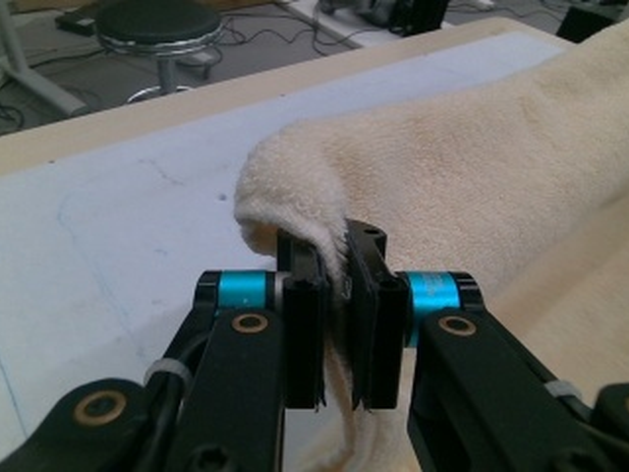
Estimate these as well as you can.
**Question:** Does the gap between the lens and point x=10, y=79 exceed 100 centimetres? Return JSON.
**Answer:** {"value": true}

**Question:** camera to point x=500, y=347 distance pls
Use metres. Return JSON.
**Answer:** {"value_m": 0.068}

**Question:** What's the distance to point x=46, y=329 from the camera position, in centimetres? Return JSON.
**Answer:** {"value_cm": 19.6}

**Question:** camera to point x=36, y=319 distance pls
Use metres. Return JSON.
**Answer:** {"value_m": 0.198}

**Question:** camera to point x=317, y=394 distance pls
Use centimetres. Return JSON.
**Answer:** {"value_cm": 8.4}

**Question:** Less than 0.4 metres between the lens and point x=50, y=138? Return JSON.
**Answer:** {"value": true}

